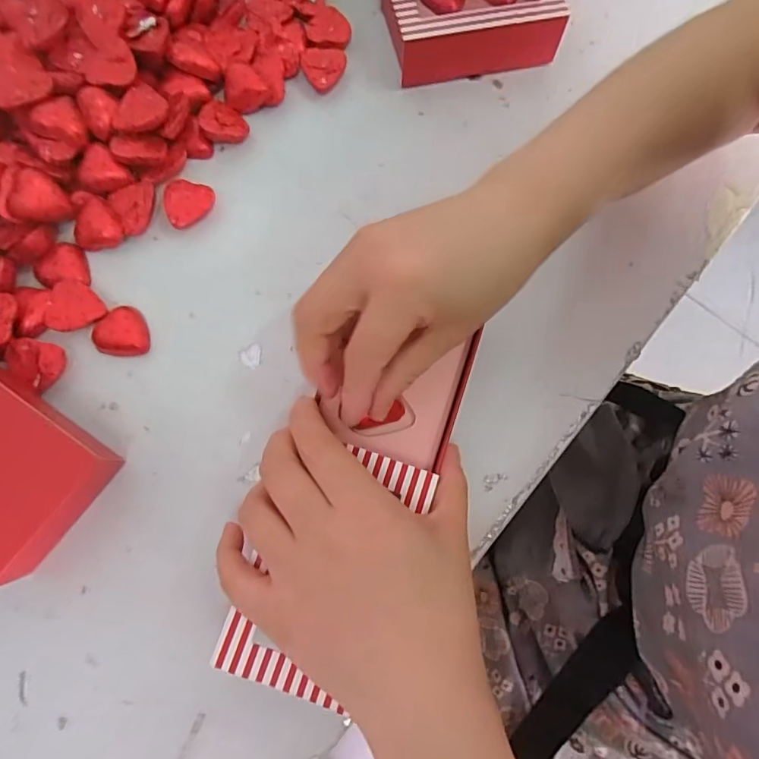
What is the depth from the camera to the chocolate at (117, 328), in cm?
28.9
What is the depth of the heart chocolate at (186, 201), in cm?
31.3
